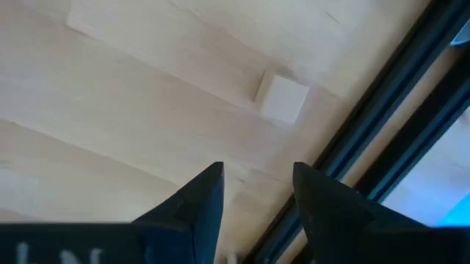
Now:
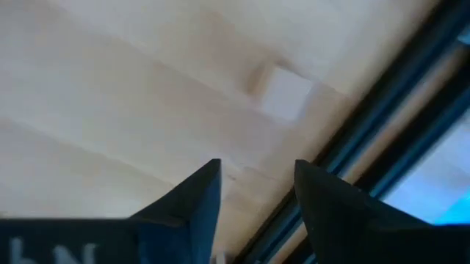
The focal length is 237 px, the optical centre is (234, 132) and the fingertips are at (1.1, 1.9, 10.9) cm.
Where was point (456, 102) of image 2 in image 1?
[452, 99]
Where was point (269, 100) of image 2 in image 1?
[270, 106]
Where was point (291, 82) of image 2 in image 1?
[290, 89]
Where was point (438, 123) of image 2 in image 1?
[434, 120]
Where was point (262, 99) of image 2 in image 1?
[264, 105]
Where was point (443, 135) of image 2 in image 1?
[440, 131]
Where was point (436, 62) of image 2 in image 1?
[428, 62]
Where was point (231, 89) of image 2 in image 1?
[235, 97]
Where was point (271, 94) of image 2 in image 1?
[272, 101]
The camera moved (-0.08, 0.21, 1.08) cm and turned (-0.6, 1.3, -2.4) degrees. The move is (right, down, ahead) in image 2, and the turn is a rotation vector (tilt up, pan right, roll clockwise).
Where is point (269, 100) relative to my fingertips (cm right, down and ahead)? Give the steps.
Same point in image 1: (270, 106)
Lens distortion: small
Without the rotation = (270, 106) rotated by (0.6, -1.3, 2.4) degrees = (266, 105)
Parallax in y = 105 − 100 = 5 px, too small to triangulate
Depth ≈ 16.1 cm
Right of the camera = (x − centre x) × depth ÷ focal length = (269 − 234) × 16.1 ÷ 237 = 2.4 cm
Down from the camera = (y − centre y) × depth ÷ focal length = (100 − 132) × 16.1 ÷ 237 = -2.2 cm
Offset = (right, down, depth) − fingertips = (2.4, -2.2, 16.1) − (1.1, 1.9, 10.9) = (1.3, -4.1, 5.2) cm
Between the fingers? no
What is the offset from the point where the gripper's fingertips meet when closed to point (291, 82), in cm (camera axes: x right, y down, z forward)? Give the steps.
Same point in image 1: (290, 89)
Lens distortion: small
Without the rotation = (290, 89) rotated by (0.6, -1.3, 2.4) degrees = (286, 89)
Parallax in y = 89 − 82 = 7 px, too small to triangulate
Depth ≈ 15.7 cm
Right of the camera = (x − centre x) × depth ÷ focal length = (291 − 234) × 15.7 ÷ 237 = 3.8 cm
Down from the camera = (y − centre y) × depth ÷ focal length = (82 − 132) × 15.7 ÷ 237 = -3.3 cm
Offset = (right, down, depth) − fingertips = (3.8, -3.3, 15.7) − (1.1, 1.9, 10.9) = (2.7, -5.2, 4.8) cm
Between the fingers? no
